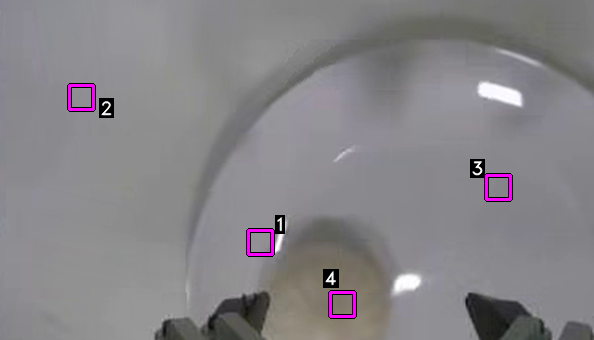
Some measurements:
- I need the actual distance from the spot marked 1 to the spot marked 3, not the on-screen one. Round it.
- about 0.16 m
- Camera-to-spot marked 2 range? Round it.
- about 0.36 m
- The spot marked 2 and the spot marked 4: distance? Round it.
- about 0.22 m
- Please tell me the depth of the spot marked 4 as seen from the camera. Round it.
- about 0.30 m
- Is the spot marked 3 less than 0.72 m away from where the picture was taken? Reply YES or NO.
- YES
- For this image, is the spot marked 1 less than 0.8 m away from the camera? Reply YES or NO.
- YES
